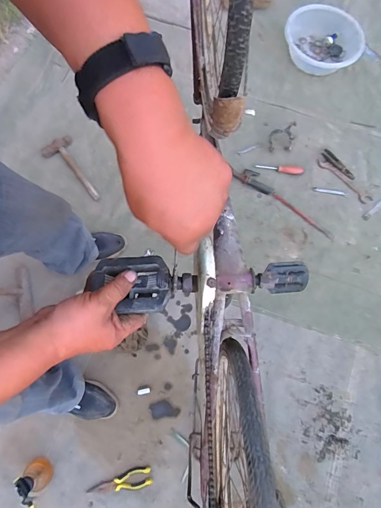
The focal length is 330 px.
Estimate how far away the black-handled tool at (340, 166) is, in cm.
129.5
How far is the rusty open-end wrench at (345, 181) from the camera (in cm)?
128.4
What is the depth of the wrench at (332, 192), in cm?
127.0
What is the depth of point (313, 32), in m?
1.35
